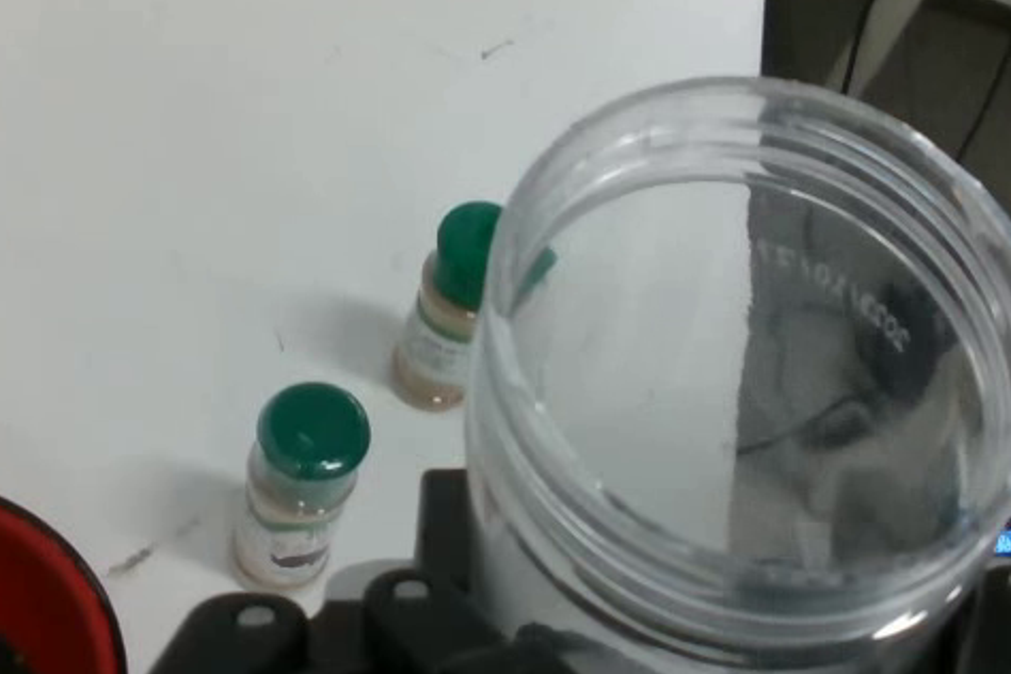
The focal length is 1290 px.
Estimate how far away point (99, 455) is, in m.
0.505
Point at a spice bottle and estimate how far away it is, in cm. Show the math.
Position in the image: (310, 448)
Opposite edges: (247, 472), (346, 498)
Size in pixels = sqrt((346 - 247)^2 + (498 - 472)^2) = 102 px
Physical size ≈ 3.4 cm
Distance from the camera = focal length * physical size / size in pixels = 1290 * 3.4 / 102 = 43.0 cm
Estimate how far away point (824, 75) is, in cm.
149.5
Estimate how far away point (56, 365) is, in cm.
52.1
